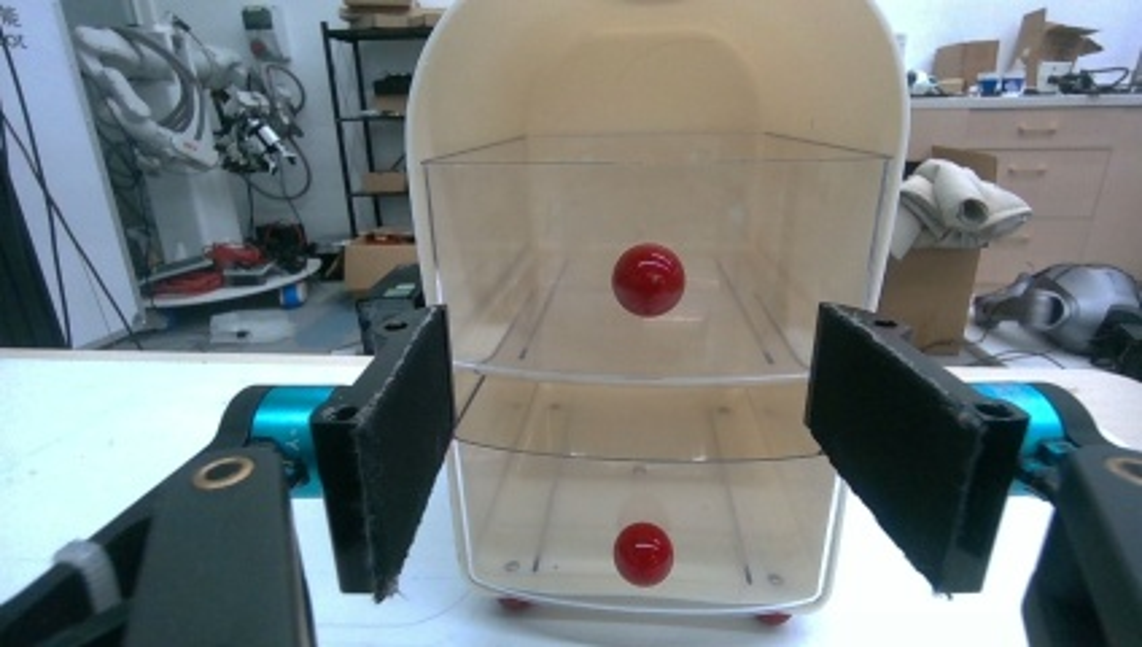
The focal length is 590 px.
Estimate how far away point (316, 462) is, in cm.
7.3
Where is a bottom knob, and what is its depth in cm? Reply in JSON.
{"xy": [642, 553], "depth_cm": 16.2}
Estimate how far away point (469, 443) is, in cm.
18.4
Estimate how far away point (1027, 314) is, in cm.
207.7
